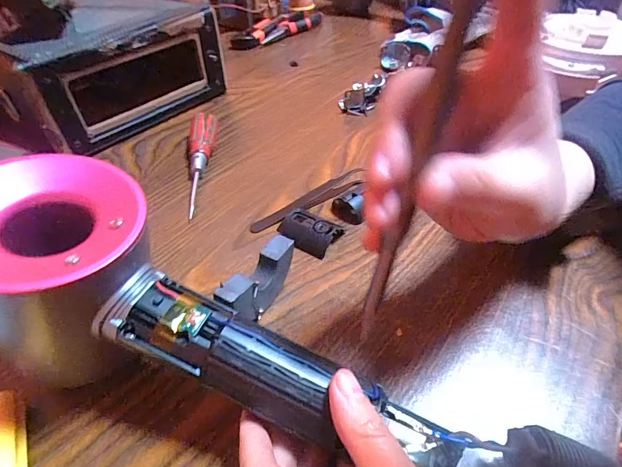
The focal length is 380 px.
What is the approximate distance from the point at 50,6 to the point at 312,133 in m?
0.25

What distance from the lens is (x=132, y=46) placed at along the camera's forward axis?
1.170 ft

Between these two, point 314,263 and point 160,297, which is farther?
point 314,263

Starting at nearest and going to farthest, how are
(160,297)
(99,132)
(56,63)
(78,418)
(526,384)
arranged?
1. (160,297)
2. (78,418)
3. (526,384)
4. (56,63)
5. (99,132)

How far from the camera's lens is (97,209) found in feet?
0.56

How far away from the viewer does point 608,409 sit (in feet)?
0.63

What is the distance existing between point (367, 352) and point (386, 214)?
124mm

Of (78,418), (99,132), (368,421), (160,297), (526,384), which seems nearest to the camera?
(368,421)

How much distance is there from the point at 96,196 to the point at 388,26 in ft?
2.03

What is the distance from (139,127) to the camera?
15.50 inches

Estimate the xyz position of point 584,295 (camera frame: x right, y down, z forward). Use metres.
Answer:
(0.178, 0.040, 0.244)

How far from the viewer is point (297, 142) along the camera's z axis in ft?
1.28

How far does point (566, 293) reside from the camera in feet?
0.80

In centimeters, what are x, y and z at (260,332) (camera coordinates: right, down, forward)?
(-2.3, 4.4, 16.8)

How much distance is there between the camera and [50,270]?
14.1 cm

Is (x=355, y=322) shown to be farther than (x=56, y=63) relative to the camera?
No

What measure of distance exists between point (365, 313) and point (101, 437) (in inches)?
6.21

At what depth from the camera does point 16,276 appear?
0.443 feet

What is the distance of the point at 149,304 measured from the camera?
6.46 inches

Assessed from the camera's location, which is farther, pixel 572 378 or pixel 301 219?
pixel 301 219

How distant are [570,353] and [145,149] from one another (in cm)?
39.1

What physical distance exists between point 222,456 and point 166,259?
0.14 meters

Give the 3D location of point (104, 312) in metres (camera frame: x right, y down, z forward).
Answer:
(-0.089, 0.034, 0.161)
